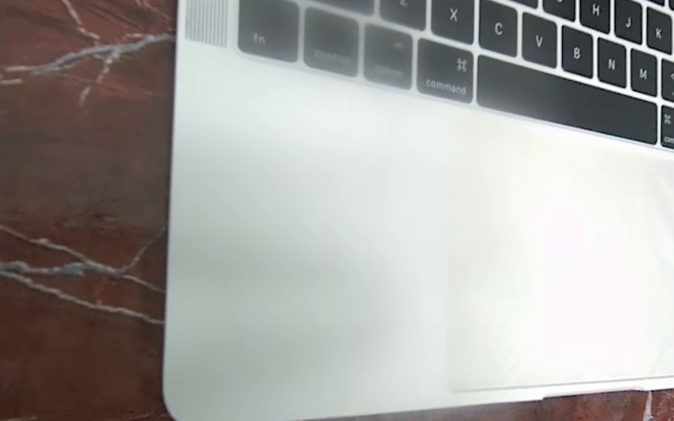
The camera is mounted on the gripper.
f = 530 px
1. Now determine: the surface at column 57, row 231 or the surface at column 495, row 120, which is farther from the camera?
a: the surface at column 57, row 231
b: the surface at column 495, row 120
b: the surface at column 495, row 120
2. Quick one: depth of the surface at column 636, row 296?
a: 5.0cm
b: 2.5cm
c: 20.1cm
d: 10.0cm
c: 20.1cm
3. How far is it from the surface at column 495, row 120 over to the surface at column 649, row 303?
a: 9.8cm
b: 6.0cm
a: 9.8cm
4. Kindly provide the distance between the surface at column 541, row 365 and the surface at column 57, row 231.
a: 10.4cm
b: 15.4cm
b: 15.4cm
5. What is the distance between the camera and the surface at column 541, row 365?
a: 33.2cm
b: 17.8cm
b: 17.8cm
